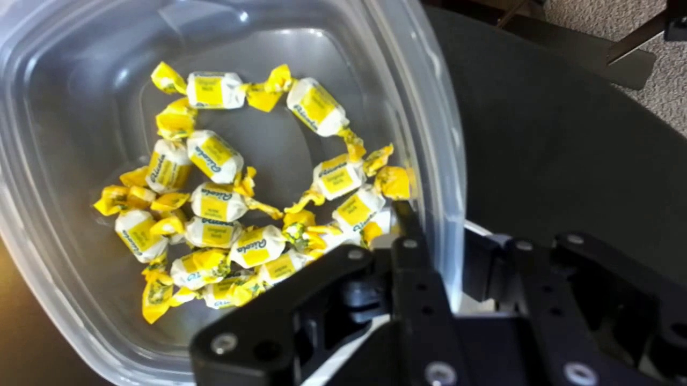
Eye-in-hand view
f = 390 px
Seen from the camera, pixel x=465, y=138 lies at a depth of twenty-eight centimetres.
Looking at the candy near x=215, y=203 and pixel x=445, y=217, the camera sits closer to pixel x=445, y=217.
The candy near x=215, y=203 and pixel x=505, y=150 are nineteen centimetres apart.
